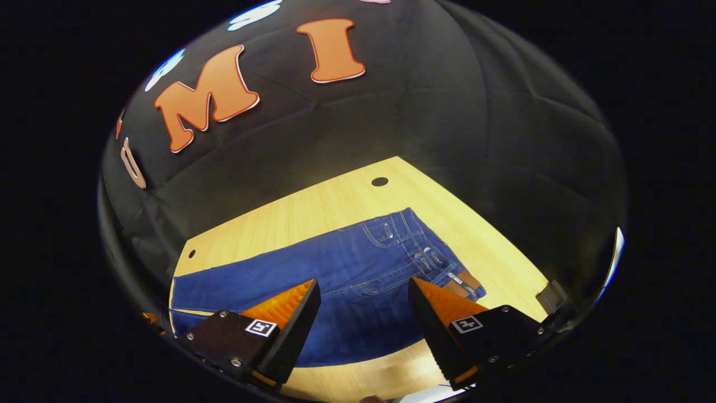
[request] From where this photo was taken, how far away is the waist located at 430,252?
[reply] 29.9 centimetres.
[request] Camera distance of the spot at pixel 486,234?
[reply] 32.0 centimetres.
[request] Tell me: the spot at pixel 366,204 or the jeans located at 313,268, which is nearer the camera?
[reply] The jeans located at 313,268.
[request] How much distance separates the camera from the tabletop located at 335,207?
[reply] 52.1 centimetres.
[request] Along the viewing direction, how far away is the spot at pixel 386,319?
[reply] 21.9 centimetres.
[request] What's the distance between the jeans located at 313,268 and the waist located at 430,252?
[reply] 23.4 centimetres.
